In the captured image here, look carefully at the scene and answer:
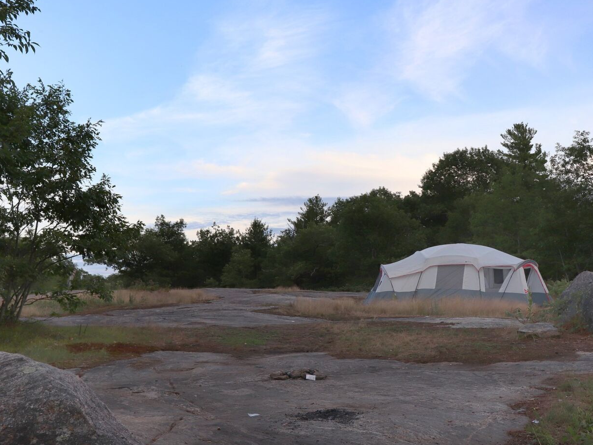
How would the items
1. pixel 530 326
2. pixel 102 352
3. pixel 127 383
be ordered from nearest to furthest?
pixel 127 383 < pixel 102 352 < pixel 530 326

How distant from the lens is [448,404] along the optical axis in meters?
7.20

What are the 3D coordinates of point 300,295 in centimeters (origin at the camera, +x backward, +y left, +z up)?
(-3657, -26, -444)

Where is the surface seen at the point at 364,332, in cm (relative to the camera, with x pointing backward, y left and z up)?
(-1567, -179, -287)

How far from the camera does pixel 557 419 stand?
19.7 ft

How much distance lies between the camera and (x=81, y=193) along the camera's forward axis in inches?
595

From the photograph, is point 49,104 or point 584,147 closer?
point 49,104

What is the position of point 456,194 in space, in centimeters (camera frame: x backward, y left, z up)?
(-6529, -1755, 306)

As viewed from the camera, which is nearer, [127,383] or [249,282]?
[127,383]

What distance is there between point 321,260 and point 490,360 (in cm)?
4754

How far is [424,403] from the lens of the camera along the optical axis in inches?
287

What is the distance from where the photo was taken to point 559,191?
40.5 meters

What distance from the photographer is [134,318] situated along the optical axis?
20.9 m

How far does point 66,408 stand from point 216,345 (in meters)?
10.5

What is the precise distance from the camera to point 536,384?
827cm

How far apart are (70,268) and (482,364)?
1033 centimetres

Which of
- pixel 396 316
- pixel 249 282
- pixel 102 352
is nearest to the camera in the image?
pixel 102 352

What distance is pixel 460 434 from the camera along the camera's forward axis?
5961 mm

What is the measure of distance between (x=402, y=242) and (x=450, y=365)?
4433 centimetres

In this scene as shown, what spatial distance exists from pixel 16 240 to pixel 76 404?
1305 cm

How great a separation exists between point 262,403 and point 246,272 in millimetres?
54028

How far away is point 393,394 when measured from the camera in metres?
7.90

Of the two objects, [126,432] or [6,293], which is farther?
[6,293]
